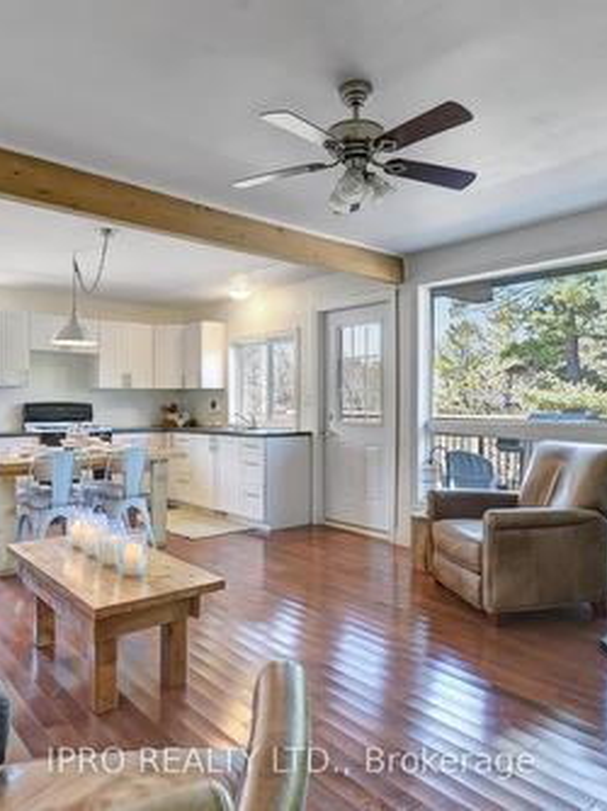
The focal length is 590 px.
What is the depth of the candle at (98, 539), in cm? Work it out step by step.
Opposite edges: (100, 520), (93, 557)
Physical span ≈ 18.1 cm
Span in the image = √((100 − 93)² + (557 − 520)²) = 38 px
Depth = focal length × physical span / span in the image = 590 × 18.1 / 38 = 281.0 cm
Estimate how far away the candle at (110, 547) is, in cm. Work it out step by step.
Opposite edges: (109, 530), (107, 567)
Physical span ≈ 17.2 cm
Span in the image = √((109 − 107)² + (567 − 530)²) = 37 px
Depth = focal length × physical span / span in the image = 590 × 17.2 / 37 = 274.3 cm
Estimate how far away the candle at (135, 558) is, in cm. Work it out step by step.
Opposite edges: (133, 535), (133, 577)
Physical span ≈ 18.4 cm
Span in the image = 577 − 535 = 42 px
Depth = focal length × physical span / span in the image = 590 × 18.4 / 42 = 258.5 cm
